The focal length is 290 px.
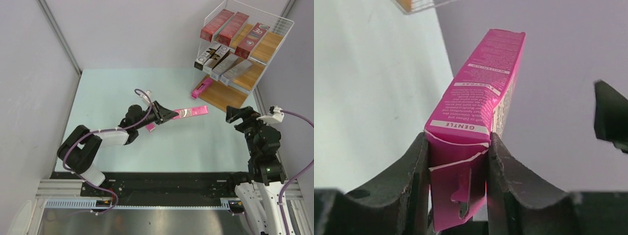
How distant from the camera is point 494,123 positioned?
0.151 metres

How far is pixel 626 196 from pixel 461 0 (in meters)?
0.676

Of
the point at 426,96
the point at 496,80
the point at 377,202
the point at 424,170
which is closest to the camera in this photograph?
the point at 377,202

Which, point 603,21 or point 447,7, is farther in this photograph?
point 447,7

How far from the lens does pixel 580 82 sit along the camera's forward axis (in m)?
0.664

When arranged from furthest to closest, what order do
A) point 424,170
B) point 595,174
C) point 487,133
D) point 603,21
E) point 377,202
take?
point 595,174, point 603,21, point 487,133, point 424,170, point 377,202

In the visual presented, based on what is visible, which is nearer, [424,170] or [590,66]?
[424,170]

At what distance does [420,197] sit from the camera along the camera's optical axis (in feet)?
0.283

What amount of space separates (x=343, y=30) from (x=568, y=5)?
1.553ft

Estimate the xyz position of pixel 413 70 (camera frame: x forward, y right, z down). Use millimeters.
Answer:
(474, -95, -77)

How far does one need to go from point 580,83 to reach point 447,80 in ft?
0.991

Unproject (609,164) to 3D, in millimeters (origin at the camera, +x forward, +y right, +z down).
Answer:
(723, 340, 116)

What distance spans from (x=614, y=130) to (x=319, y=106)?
356 millimetres

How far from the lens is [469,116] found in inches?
5.33

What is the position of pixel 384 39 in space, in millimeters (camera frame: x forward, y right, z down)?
(400, -122, -110)

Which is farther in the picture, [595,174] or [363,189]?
[595,174]

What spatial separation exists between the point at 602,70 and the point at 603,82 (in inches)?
11.29

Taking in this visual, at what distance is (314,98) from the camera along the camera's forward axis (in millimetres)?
272

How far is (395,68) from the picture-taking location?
0.420 meters

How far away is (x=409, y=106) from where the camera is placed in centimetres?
44.5

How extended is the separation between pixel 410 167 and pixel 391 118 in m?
0.309

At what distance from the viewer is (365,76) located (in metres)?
0.351

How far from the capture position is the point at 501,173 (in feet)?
0.306
